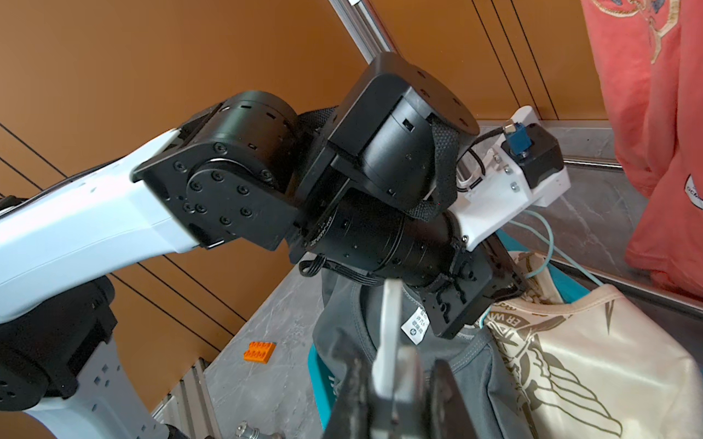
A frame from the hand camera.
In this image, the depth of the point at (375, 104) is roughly 7.1 inches.
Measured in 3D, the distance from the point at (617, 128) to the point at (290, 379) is 22.6 inches.
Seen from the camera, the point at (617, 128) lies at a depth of 13.9 inches.
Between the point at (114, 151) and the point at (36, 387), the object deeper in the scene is the point at (114, 151).
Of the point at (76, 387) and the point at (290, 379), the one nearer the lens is the point at (76, 387).
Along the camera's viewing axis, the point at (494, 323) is 13.2 inches out.
